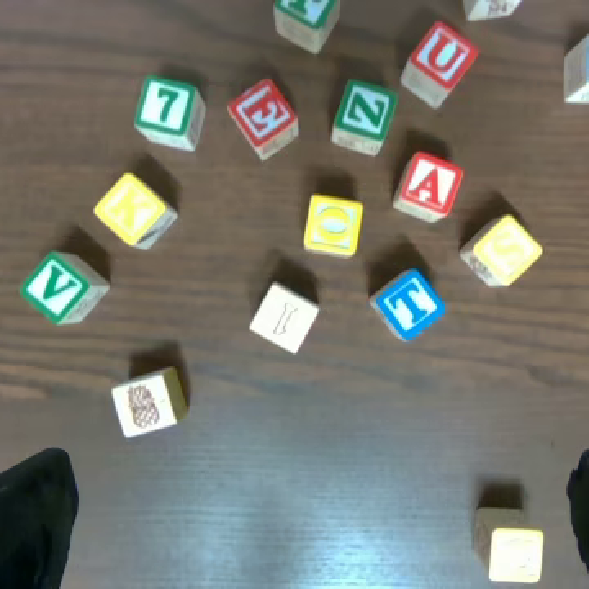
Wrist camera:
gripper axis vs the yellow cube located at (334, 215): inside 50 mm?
yes
